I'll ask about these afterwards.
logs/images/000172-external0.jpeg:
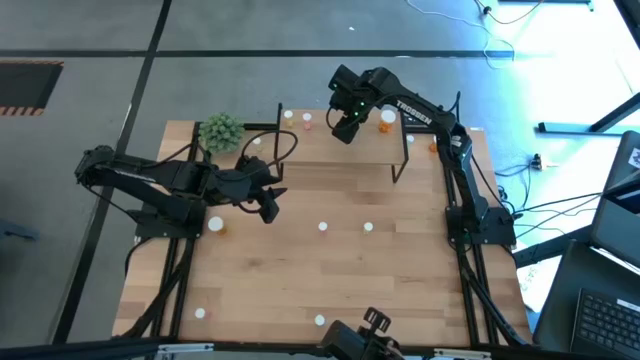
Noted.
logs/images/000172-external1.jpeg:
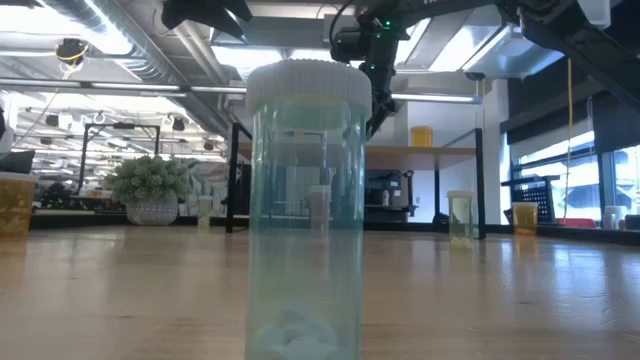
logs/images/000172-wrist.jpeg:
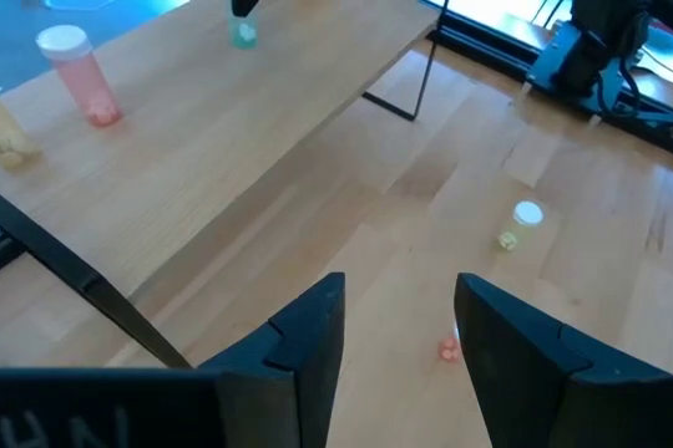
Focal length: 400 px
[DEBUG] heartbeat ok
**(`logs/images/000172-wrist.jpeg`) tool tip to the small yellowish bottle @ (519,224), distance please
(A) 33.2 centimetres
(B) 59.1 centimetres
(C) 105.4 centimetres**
(A) 33.2 centimetres

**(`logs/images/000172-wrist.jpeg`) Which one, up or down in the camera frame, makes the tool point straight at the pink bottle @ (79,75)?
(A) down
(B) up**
(B) up

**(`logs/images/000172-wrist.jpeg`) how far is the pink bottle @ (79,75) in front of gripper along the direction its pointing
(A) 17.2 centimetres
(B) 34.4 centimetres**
(A) 17.2 centimetres

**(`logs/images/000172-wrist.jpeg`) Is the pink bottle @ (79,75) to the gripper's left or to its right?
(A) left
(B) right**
(A) left

